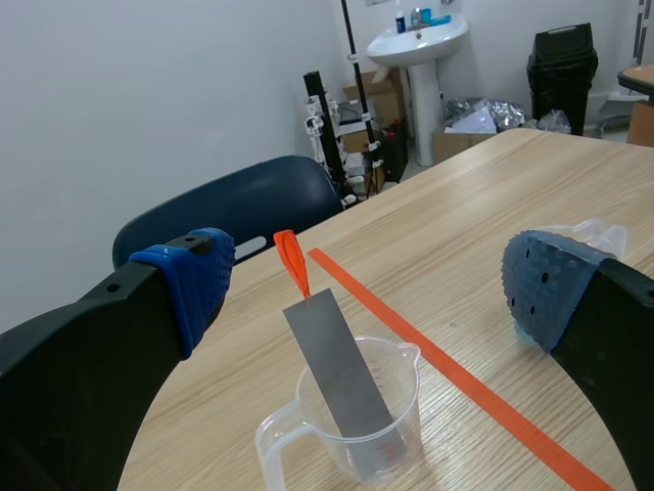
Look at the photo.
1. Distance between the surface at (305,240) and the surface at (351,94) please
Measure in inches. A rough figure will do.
82 inches
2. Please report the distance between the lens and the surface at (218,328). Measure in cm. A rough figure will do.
53 centimeters
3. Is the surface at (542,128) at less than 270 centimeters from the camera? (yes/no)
yes
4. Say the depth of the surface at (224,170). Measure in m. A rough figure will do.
1.50 meters
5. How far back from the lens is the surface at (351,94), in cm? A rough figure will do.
251 centimeters
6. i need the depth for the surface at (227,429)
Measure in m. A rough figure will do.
0.40 meters
